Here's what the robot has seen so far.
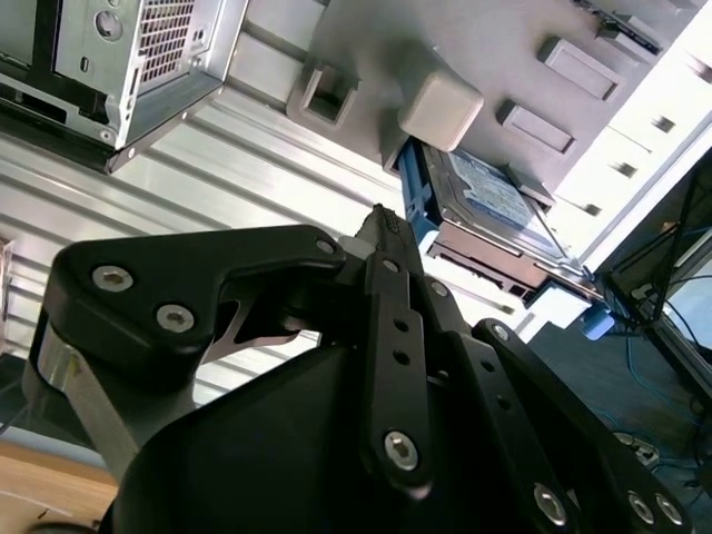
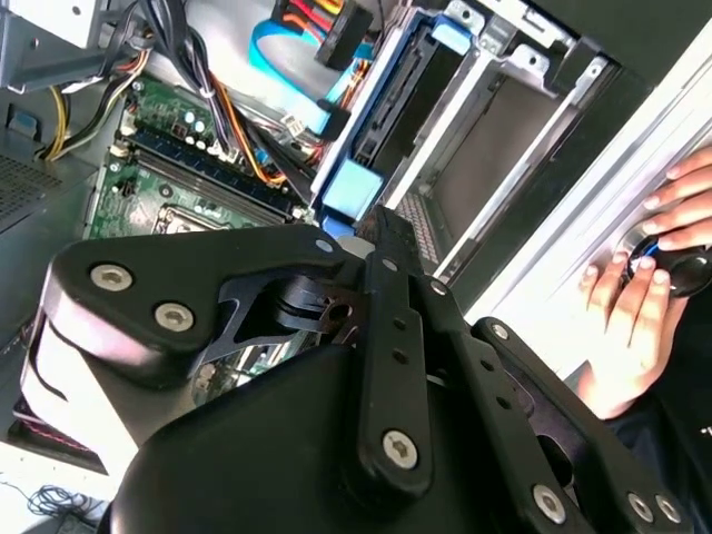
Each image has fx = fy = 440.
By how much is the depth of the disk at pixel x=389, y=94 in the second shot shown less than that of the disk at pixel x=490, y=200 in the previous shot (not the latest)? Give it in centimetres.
5.5 cm

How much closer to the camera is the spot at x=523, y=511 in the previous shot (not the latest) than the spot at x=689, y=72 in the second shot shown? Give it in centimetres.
28.1 cm

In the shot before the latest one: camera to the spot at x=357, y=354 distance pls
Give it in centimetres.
about 9.0 cm

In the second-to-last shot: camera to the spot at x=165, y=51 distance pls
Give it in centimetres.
about 22.5 cm

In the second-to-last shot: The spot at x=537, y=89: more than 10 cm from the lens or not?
yes

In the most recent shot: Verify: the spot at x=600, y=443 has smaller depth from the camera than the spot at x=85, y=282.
no

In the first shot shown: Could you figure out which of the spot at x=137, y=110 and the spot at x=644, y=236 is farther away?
the spot at x=644, y=236

